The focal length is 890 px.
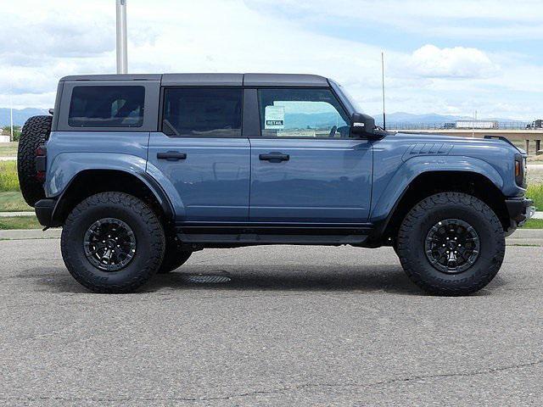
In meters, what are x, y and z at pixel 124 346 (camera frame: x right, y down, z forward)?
(-1.02, 0.99, 6.14)

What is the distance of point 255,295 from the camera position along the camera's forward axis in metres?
8.29

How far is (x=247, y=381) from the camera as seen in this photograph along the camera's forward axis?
17.1 ft

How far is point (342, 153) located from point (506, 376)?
3.24 metres

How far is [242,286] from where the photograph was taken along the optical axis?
895 cm

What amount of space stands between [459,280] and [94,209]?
11.2ft

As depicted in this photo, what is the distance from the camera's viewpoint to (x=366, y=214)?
8156 mm

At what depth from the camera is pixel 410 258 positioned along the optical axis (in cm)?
809

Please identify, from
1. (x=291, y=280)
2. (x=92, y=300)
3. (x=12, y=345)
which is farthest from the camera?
(x=291, y=280)

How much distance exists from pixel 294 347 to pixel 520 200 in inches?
121

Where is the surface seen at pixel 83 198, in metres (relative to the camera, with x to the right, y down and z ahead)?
(-1.83, -0.05, 8.62)

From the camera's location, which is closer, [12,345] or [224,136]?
[12,345]

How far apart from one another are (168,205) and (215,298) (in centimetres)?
96

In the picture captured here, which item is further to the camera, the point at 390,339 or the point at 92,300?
the point at 92,300

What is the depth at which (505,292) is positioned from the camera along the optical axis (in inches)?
333

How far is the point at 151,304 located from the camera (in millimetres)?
7770

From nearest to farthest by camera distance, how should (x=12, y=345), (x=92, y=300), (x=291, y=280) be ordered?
1. (x=12, y=345)
2. (x=92, y=300)
3. (x=291, y=280)

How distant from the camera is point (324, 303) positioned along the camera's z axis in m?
7.82

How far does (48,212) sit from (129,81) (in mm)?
1446

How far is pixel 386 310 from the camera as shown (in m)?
7.48

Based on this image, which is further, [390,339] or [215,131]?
[215,131]

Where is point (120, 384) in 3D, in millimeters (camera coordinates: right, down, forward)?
(-881, 1059, 5176)

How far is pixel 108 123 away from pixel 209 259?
3.20 m
